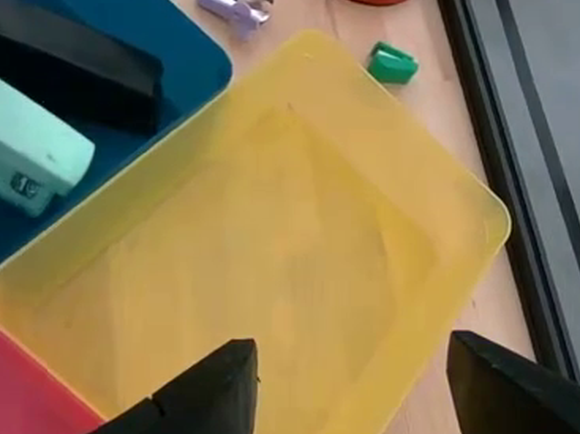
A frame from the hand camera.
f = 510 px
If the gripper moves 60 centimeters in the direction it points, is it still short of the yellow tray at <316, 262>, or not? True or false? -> False
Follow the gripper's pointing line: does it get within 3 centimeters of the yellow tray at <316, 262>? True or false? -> False
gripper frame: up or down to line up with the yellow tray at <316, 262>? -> Down
